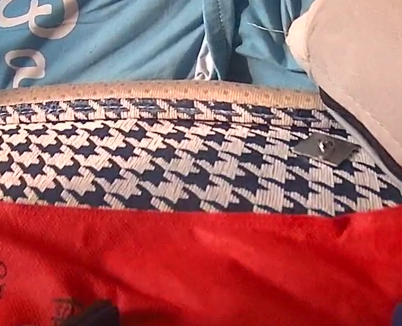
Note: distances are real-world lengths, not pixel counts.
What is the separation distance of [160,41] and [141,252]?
0.17m

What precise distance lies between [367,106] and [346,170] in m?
0.06

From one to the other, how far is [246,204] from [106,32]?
183mm

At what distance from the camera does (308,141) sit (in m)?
0.25

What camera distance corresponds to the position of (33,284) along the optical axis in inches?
6.36

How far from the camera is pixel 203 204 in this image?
8.05 inches

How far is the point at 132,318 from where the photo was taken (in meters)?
0.15

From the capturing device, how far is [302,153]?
9.32 inches

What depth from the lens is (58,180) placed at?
0.750ft

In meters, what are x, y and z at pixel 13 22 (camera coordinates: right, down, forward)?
(-0.158, -0.119, 0.315)

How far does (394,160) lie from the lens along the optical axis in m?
0.16

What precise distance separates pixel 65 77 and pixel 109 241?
0.613ft

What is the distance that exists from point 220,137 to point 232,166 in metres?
0.03

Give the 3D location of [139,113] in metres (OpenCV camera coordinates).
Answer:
(-0.042, -0.034, 0.282)

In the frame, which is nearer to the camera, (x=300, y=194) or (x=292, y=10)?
(x=300, y=194)

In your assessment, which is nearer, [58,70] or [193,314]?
[193,314]

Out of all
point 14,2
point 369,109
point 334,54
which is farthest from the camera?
point 14,2

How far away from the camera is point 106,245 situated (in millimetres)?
179

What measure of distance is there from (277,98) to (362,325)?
0.16 meters

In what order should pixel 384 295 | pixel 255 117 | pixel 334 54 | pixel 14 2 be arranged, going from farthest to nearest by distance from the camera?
1. pixel 14 2
2. pixel 255 117
3. pixel 334 54
4. pixel 384 295

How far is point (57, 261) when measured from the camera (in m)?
0.17

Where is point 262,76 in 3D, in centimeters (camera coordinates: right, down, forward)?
(4.2, -6.1, 29.0)

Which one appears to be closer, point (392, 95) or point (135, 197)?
point (392, 95)
